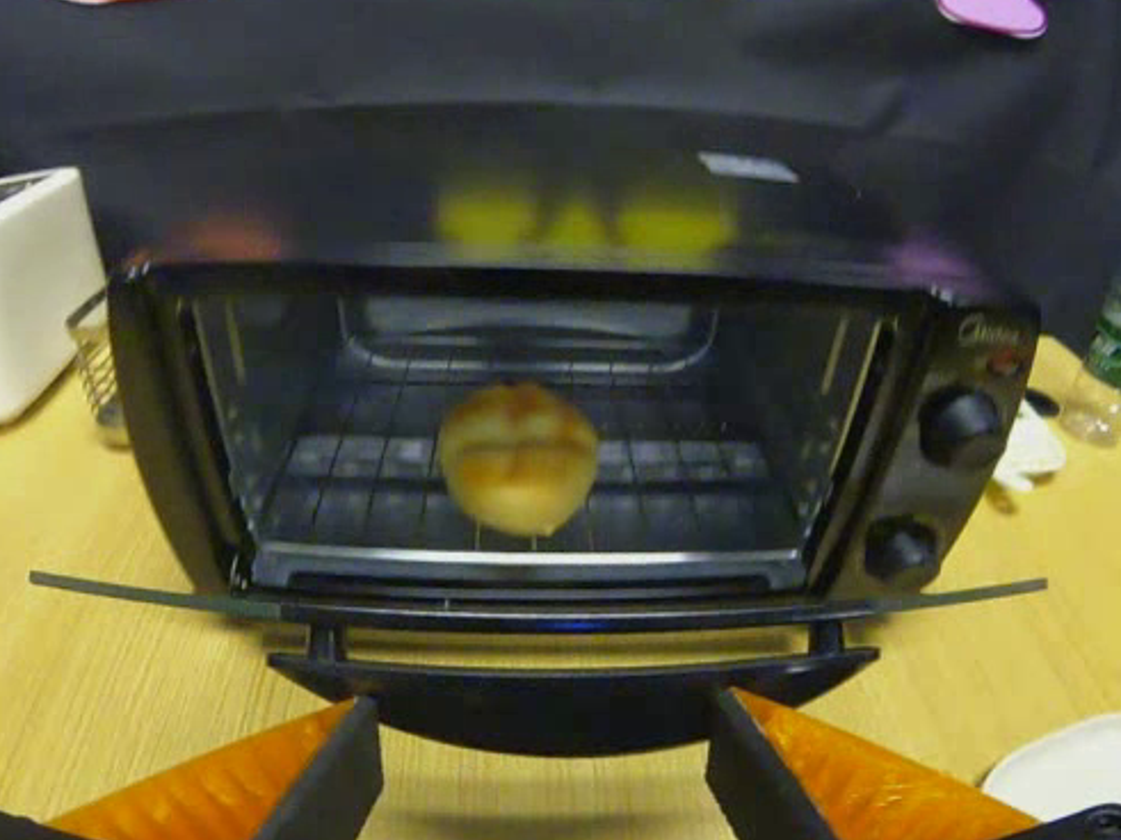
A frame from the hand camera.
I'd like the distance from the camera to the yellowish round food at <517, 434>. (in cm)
28.8 cm or so.
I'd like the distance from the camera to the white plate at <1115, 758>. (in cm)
22.3 cm or so.
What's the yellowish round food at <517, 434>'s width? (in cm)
Roughly 6.2 cm.
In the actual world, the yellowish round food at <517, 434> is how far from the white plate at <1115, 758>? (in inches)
Roughly 12.8 in in a straight line.
